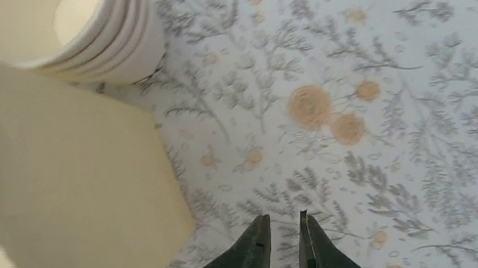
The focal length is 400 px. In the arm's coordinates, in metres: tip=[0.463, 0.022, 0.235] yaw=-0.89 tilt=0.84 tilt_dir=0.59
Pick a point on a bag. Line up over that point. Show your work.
Bag: at (63, 188)
Spot straight below the gripper: (264, 185)
Offset right in the image: about -0.092 m
Offset up in the image: about 0.010 m
Image right, in the arm's axes = (cos(yaw), sin(yaw)) = (cos(-0.89), sin(-0.89)) = (0.629, -0.777)
Image up, in the arm's axes = (-sin(yaw), cos(yaw)) = (0.777, 0.629)
Move = offset right * image right + offset up * image up = -0.092 * (0.629, -0.777) + 0.010 * (0.777, 0.629) = (-0.050, 0.078) m
Target = tip + move = (0.463, 0.022) + (-0.050, 0.078) = (0.413, 0.100) m
Distance to move = sqrt((-0.050)^2 + 0.078^2) = 0.093 m
Already lined up (within 0.02 m)? 0.093 >= 0.02, so no
